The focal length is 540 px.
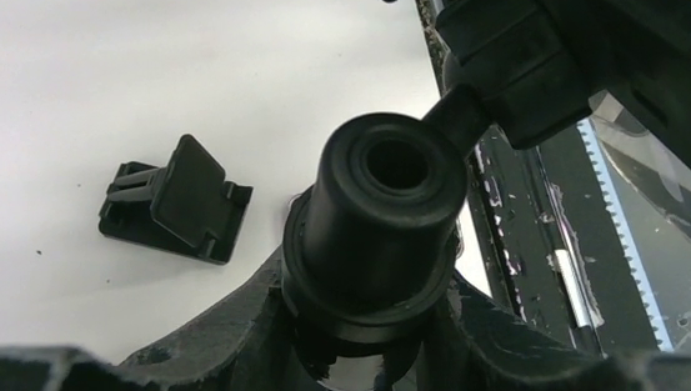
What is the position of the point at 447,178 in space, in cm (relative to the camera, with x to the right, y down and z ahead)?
(1.7, -0.3, 9.0)

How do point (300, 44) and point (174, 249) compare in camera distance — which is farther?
point (300, 44)

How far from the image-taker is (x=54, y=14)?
1.774 ft

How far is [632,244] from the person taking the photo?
1.620ft

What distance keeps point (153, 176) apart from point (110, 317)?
12.4 cm

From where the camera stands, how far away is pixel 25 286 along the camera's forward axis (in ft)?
1.461

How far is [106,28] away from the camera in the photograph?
0.540 metres

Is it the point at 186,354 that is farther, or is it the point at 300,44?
the point at 300,44

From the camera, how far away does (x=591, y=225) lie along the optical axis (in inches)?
19.55

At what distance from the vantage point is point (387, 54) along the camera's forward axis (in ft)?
1.815

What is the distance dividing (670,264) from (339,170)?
1.663 ft

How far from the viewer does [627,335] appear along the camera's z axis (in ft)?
1.513

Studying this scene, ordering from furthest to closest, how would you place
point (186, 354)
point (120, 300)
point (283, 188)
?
point (283, 188), point (120, 300), point (186, 354)

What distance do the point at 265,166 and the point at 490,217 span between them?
8.36 inches

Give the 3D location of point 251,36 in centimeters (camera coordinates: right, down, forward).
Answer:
(-9.5, -16.1, 54.9)

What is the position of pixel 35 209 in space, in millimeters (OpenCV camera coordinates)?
(-264, 12, 469)

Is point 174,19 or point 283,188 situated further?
point 174,19

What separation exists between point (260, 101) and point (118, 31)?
162 millimetres

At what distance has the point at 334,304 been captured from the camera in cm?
9.9

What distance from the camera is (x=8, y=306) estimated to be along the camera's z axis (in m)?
0.438

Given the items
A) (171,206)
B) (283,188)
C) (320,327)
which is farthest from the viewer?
(283,188)

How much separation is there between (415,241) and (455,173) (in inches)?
0.57

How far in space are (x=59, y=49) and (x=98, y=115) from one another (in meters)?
0.086
